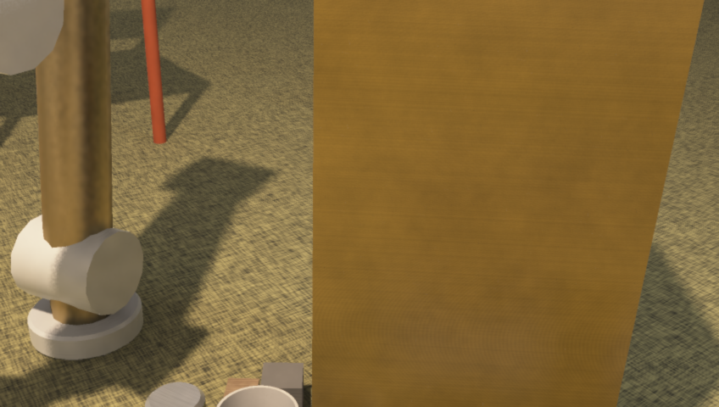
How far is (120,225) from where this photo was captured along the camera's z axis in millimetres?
1286

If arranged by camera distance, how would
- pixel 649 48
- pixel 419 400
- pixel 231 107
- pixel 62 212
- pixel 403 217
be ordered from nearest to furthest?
pixel 649 48 < pixel 403 217 < pixel 419 400 < pixel 62 212 < pixel 231 107

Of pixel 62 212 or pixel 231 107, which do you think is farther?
pixel 231 107

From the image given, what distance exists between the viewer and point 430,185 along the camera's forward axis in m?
0.590

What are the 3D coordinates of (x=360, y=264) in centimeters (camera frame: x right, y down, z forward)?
(0.1, 5.1, 62.3)

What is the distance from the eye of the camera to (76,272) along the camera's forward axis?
89.3 cm

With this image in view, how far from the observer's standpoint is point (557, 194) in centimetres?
58.8

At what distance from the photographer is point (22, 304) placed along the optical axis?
41.39 inches

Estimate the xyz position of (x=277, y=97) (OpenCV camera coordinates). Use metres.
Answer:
(-0.218, -0.281, 1.997)

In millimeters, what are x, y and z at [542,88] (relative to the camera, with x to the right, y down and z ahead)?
(135, -85, 554)

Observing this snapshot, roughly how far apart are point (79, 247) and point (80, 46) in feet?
0.782

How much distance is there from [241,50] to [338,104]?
199.2 centimetres

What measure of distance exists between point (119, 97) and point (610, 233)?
1.621m

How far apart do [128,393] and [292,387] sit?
206mm

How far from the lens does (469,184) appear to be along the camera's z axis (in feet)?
1.930

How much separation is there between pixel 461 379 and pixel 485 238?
14.1 centimetres

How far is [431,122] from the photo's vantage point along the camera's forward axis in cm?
56.9

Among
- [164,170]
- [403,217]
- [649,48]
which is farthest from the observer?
[164,170]

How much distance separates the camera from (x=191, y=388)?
68.9 cm

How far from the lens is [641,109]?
55.7 centimetres

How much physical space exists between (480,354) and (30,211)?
3.166 ft

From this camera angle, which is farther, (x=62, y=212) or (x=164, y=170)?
(x=164, y=170)

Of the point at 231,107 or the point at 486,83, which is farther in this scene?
the point at 231,107
